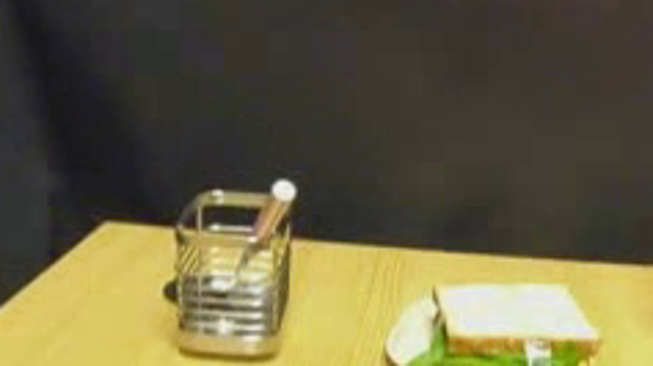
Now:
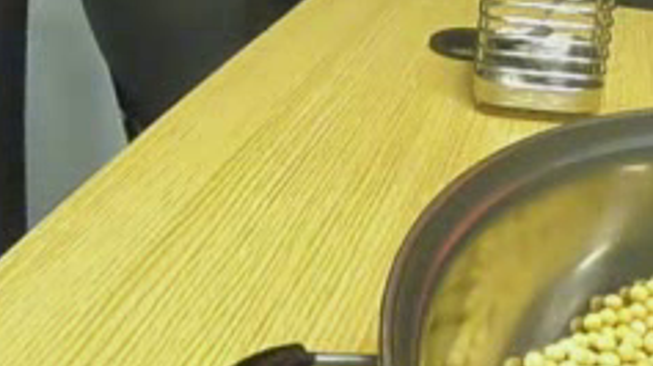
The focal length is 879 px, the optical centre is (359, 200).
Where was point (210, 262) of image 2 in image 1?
out of view
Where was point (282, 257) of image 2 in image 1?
out of view
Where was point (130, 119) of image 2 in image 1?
out of view
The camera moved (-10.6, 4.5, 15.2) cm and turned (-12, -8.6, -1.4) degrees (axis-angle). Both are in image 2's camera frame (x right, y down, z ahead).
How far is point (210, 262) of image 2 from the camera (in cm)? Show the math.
In image 1: out of view, so can't triangulate
Estimated depth ≈ 35.1 cm
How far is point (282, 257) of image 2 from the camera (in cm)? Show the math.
In image 1: out of view, so can't triangulate
Estimated depth ≈ 35.7 cm
